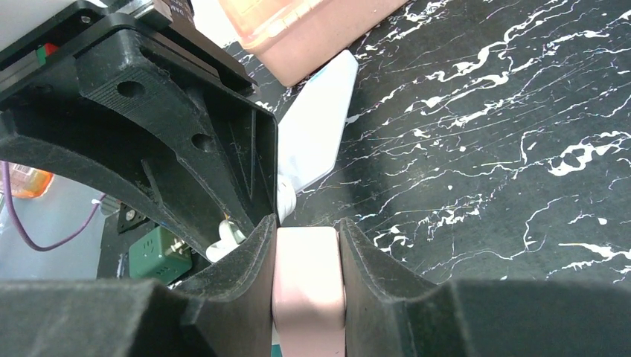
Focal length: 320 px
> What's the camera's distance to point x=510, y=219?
30.3 cm or so.
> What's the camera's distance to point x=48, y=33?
10.0 cm or so.
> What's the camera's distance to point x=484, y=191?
32.5 cm or so.
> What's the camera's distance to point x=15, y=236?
72.6 cm or so.
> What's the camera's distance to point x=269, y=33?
43.2 cm or so.
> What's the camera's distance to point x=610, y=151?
29.2 cm or so.
